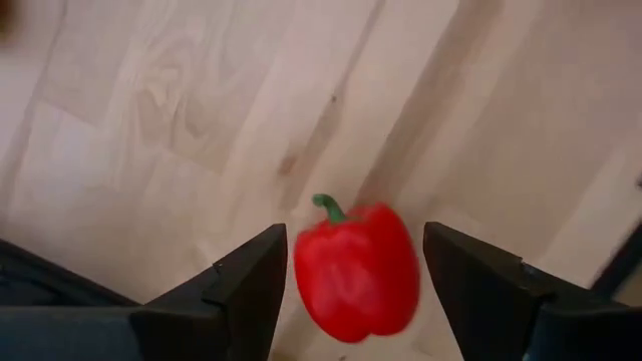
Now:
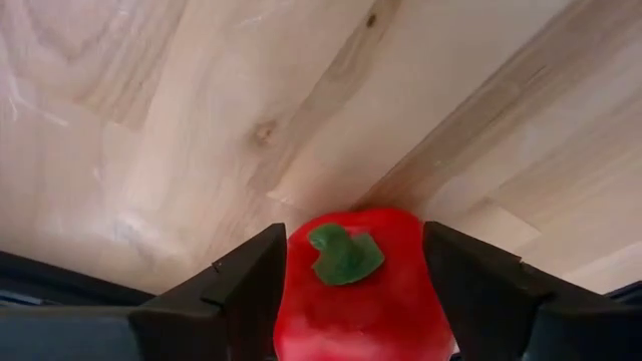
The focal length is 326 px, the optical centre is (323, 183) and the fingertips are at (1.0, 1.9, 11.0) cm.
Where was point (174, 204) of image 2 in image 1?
[232, 226]
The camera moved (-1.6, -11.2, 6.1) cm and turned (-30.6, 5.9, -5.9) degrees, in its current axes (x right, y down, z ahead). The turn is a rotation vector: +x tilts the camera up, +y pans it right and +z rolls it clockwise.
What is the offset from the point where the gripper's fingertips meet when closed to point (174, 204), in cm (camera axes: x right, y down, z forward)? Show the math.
In image 1: (232, 226)
Lens distortion: small
Corrected for the turn = (232, 226) rotated by (30.6, -5.9, 5.9) degrees = (189, 29)
Disparity in y = 29 - 204 = -175 px
Pixels from centre = 29 - 183 = -154 px
Depth = (focal length * move down - pixels from centre * move ahead) / disparity = (326 * (-11.2) - (-154) * 6.1) / (-175) = (-3651.2 - (-939.4)) / (-175) = -2711.8 / (-175) = 15.5 cm
Right of the camera = (x - centre x) * depth / focal length = (174 - 323) * 15.5 / 326 = -7.1 cm
Down from the camera = (y - centre y) * depth / focal length = (204 - 183) * 15.5 / 326 = 1.0 cm
From the fingertips = (right, down, depth) - fingertips = (-7.1, 1.0, 15.5) - (1.0, 1.9, 11.0) = (-8.1, -0.9, 4.5) cm
Is that point where the fingertips would close? no
